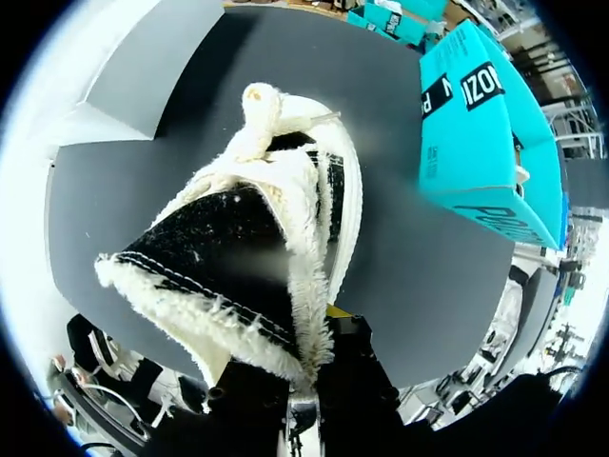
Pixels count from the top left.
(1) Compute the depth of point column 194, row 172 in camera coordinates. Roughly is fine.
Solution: roughly 22 centimeters
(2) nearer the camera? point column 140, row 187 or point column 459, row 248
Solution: point column 140, row 187
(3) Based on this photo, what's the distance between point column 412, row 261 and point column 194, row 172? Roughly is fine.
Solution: roughly 32 centimeters
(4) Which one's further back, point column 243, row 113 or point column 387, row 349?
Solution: point column 387, row 349
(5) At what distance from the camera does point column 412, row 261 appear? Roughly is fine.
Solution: roughly 26 centimeters
